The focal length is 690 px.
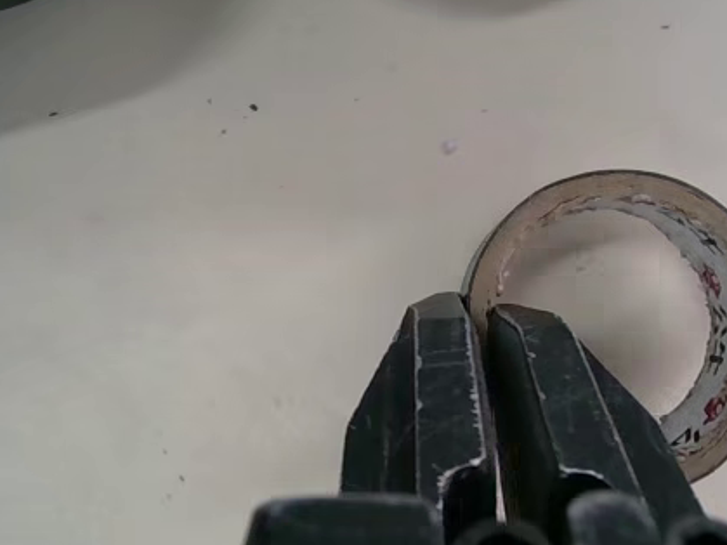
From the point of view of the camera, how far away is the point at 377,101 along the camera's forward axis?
0.12 meters

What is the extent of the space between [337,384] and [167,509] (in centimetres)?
3.5

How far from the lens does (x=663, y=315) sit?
11.3cm

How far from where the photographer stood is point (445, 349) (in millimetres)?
92

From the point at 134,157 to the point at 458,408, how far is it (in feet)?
0.24

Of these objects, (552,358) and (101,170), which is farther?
(101,170)

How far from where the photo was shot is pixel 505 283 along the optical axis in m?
0.11

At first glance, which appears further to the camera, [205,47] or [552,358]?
[205,47]

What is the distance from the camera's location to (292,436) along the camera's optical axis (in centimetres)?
11.8

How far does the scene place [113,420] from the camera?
0.12 meters

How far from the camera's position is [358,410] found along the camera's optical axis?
0.08m

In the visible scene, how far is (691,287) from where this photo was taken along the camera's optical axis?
115 mm

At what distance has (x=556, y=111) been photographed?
4.74 inches

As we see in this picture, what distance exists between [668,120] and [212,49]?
0.08m

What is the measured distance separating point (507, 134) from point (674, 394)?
0.05m

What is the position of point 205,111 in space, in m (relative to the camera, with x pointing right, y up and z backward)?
(-0.026, 0.027, -0.117)

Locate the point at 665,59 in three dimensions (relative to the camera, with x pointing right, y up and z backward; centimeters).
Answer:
(5.6, 4.0, -12.3)

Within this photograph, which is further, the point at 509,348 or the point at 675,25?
the point at 675,25

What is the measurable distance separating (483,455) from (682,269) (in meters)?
0.07

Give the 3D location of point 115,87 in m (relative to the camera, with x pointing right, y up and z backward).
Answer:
(-0.040, 0.030, -0.115)

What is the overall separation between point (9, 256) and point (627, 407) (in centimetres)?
9.6
